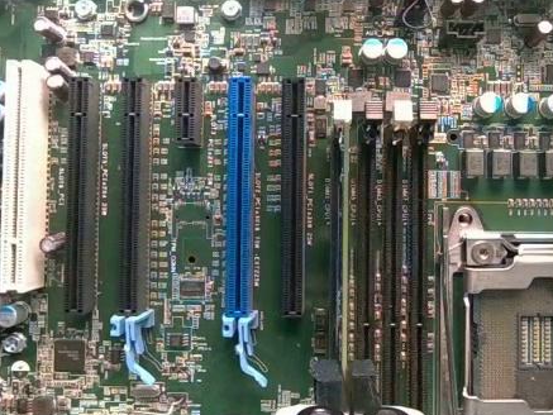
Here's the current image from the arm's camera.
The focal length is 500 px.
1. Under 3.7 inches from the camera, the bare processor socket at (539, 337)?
no
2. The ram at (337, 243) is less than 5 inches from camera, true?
no
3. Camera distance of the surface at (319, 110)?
roughly 7.8 inches
